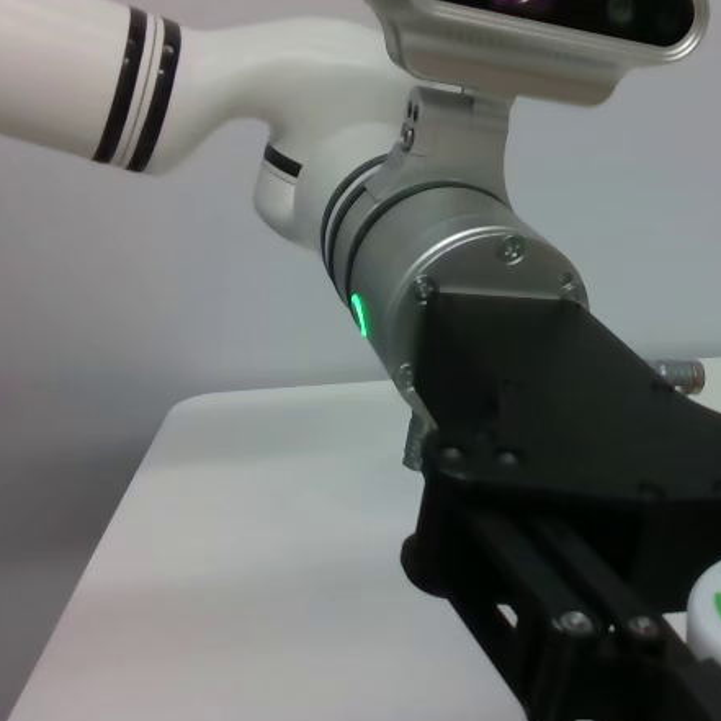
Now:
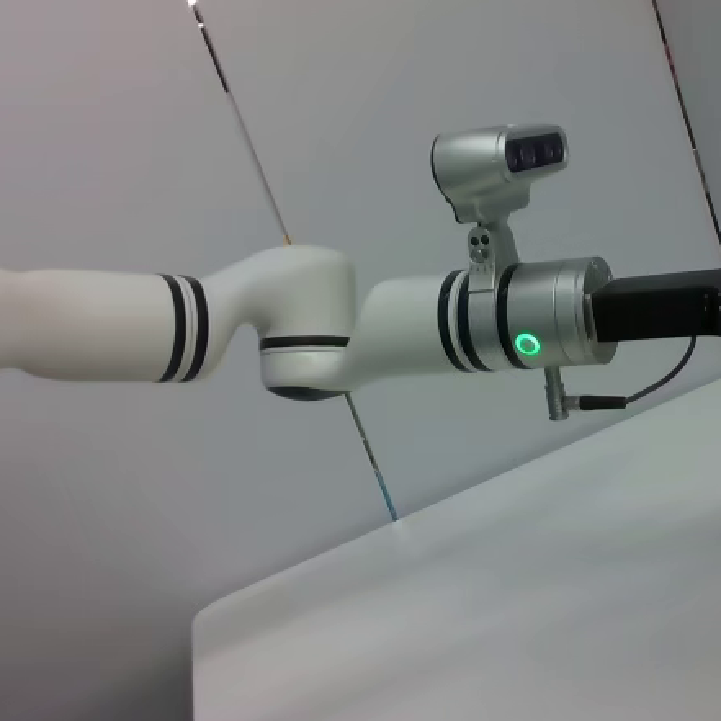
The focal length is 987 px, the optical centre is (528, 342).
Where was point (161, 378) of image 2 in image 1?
[94, 156]
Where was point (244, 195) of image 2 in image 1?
out of view
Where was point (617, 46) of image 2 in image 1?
out of view
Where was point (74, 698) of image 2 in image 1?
[28, 441]
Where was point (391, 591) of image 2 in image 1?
[376, 471]
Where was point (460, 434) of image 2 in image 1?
hidden
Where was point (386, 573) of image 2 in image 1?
[384, 443]
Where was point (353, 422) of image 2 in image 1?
hidden
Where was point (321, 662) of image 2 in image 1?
[257, 534]
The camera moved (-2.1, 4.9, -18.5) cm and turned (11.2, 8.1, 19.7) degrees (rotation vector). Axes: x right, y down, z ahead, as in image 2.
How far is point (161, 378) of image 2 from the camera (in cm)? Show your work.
Same point in image 1: (94, 156)
Lens distortion: small
Corrected for the turn = (94, 156) rotated by (-11.2, -8.1, -19.7) degrees = (-88, 534)
Parallax in x = -88 - 161 = -249 px
Pixels from centre = -88 - 528 = -616 px
Depth = (focal length × move right - pixels from centre × move ahead) / parallax = (987 × (-2.1) - (-616) × (-18.5)) / (-249) = (-2072.7 - 11396) / (-249) = -13468.7 / (-249) = 54.1 cm
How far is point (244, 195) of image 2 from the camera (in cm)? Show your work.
Same point in image 1: out of view, so can't triangulate
Depth ≈ 82.9 cm
